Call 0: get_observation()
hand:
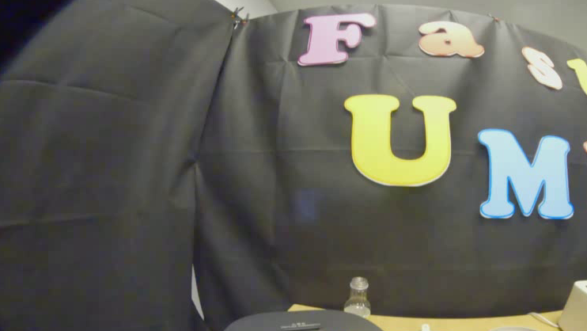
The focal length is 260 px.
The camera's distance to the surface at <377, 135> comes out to 0.743 meters.
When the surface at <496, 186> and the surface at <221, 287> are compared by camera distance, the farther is the surface at <221, 287>.
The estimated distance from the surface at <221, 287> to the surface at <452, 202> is 0.894 meters.
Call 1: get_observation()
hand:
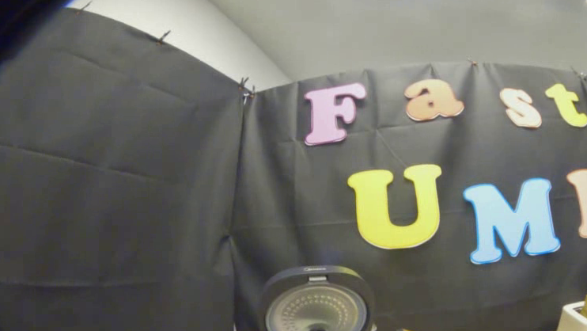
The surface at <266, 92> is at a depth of 1.466 meters.
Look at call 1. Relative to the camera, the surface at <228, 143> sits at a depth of 1.263 meters.
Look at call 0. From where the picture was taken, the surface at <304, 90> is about 0.883 meters away.
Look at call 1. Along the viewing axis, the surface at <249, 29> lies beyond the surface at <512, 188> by 1.837 meters.
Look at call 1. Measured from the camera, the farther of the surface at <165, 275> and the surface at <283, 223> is the surface at <283, 223>.
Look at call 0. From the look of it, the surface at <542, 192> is 0.514 meters from the camera.
